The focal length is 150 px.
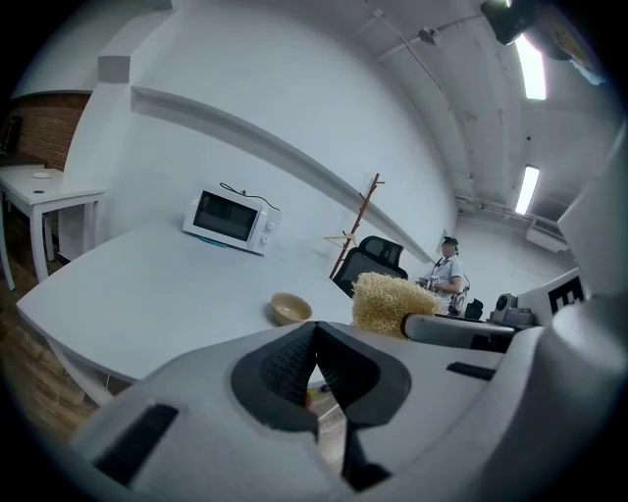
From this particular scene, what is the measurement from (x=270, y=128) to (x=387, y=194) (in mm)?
1295

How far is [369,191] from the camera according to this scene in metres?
1.299

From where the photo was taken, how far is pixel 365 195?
1.346 meters

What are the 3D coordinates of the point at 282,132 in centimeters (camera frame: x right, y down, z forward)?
(-22.8, -83.0, 87.0)

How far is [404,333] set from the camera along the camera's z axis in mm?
110

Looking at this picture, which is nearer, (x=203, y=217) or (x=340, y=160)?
(x=203, y=217)

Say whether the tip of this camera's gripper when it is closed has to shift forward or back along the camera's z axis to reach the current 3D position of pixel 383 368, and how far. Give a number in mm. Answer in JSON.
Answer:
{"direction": "back", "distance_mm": 59}

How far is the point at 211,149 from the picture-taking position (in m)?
0.808

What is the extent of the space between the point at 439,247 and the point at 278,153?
11.407 ft

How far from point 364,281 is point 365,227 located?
5.260 ft

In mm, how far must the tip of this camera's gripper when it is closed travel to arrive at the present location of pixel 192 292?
367

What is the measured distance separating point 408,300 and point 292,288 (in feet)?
1.635

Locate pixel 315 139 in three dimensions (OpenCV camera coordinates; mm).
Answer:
(8, -855, 985)

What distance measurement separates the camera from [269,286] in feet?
1.674

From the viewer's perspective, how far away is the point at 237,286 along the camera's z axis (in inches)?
16.68

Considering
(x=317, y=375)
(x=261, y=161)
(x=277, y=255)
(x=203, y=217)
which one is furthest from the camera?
(x=261, y=161)

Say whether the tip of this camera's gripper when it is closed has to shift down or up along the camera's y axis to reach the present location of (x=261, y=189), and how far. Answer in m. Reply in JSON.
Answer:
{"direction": "up", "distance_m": 0.524}

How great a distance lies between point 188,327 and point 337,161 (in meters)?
1.340

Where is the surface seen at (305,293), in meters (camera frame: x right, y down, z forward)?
(-0.036, 0.175, 0.582)

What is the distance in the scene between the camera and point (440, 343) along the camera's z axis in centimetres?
8.8

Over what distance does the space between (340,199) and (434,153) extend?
1.938 m

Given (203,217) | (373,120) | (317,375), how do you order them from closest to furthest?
1. (317,375)
2. (203,217)
3. (373,120)

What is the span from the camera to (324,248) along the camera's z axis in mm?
1494

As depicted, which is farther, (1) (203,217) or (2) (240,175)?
(2) (240,175)

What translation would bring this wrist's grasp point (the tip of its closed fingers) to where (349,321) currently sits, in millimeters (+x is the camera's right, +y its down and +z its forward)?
(123, 211, 403)

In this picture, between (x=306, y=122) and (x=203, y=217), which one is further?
(x=306, y=122)

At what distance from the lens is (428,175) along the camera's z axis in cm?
175.3
